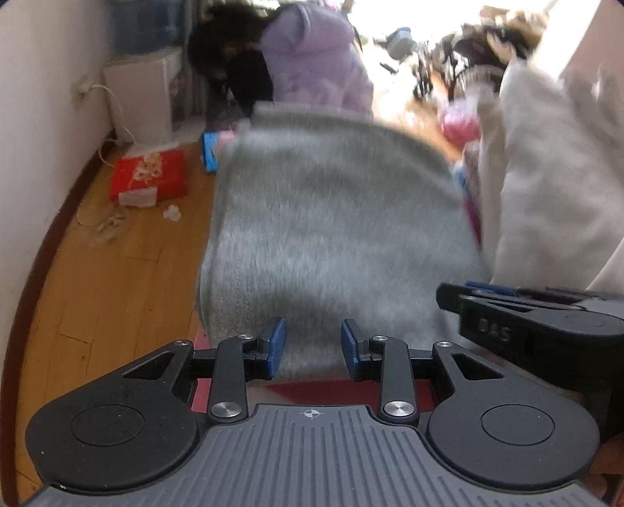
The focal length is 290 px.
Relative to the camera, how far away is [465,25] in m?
1.115

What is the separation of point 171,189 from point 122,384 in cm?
82.5

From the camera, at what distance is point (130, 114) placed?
782 mm

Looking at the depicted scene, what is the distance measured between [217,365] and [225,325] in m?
0.066

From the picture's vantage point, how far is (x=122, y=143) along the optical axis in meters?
0.856

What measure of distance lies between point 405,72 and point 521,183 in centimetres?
187.9

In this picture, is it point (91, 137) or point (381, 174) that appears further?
point (91, 137)

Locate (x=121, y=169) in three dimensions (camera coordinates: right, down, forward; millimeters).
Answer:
(-608, -272, 756)

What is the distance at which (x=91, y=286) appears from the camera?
23.58 inches

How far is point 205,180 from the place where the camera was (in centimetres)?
84.8

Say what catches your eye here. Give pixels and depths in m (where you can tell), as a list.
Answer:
- grey knitted garment (332, 234): 0.197 m
- white water dispenser cabinet (140, 98)
- red printed packet (148, 178): 0.752 m
- wooden floor (98, 273): 0.622 m
- cream fabric (546, 176): 0.163 m
- lilac padded jacket (312, 59): 0.570 m

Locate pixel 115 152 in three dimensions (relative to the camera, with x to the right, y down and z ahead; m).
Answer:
(-0.711, -0.370, 0.833)

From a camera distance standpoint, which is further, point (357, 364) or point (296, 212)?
point (296, 212)

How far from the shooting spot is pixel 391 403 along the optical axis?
0.064m

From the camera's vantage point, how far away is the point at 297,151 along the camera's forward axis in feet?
0.721

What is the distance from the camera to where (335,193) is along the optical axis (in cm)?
21.4

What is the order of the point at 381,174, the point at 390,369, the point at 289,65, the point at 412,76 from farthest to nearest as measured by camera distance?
1. the point at 412,76
2. the point at 289,65
3. the point at 381,174
4. the point at 390,369

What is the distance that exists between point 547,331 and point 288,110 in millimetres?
249
